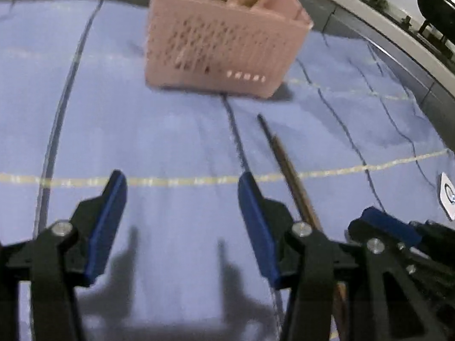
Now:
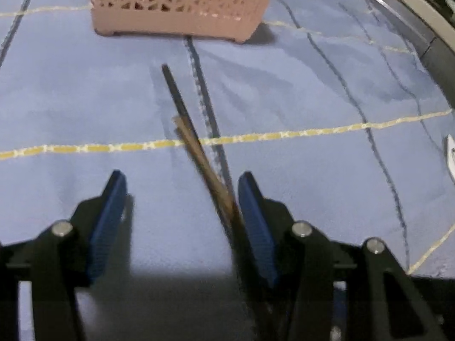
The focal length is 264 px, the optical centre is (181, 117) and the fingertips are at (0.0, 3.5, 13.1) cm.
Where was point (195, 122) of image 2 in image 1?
[232, 165]
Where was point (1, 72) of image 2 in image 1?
[67, 111]
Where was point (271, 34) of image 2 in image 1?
[289, 91]
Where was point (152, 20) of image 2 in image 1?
[196, 79]
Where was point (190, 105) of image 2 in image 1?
[228, 151]
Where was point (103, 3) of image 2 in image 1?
[159, 62]
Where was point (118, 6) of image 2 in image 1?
[171, 66]
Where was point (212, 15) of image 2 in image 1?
[244, 77]
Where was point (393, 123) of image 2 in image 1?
[389, 165]
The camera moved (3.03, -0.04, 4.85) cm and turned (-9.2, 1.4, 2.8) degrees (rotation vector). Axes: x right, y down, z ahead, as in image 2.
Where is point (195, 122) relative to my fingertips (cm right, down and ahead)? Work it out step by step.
Same point in image 1: (232, 165)
Lens distortion: small
With the camera's turn undone = (232, 165) rotated by (9.2, -1.4, -2.8) degrees = (226, 120)
Disparity in x = 226 − 195 = 31 px
Pixels from centre = 226 − 181 = 45 px
Depth = (focal length × move right − pixels from centre × move ahead) / disparity = (264 × 3.03 − 45 × 4.85) / 31 = (799.92 − 218.25) / 31 = 581.67 / 31 = 18.8 cm
Right of the camera = (x − centre x) × depth / focal length = (195 − 181) × 18.8 / 264 = 1.0 cm
Down from the camera = (y − centre y) × depth / focal length = (122 − 117) × 18.8 / 264 = 0.4 cm
From the fingertips = (right, down, depth) − fingertips = (1.0, 0.4, 18.8) − (0.0, 3.5, 13.1) = (1.0, -3.1, 5.7) cm
Between the fingers? no
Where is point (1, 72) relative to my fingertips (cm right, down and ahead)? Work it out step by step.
Same point in image 1: (67, 111)
Lens distortion: too large to triangulate
Depth ≈ 16.6 cm
Right of the camera ≈ -13.9 cm
Down from the camera ≈ -3.5 cm
From the fingertips = (right, down, depth) − fingertips = (-13.9, -3.5, 16.6) − (0.0, 3.5, 13.1) = (-13.9, -7.0, 3.5) cm
Between the fingers? no
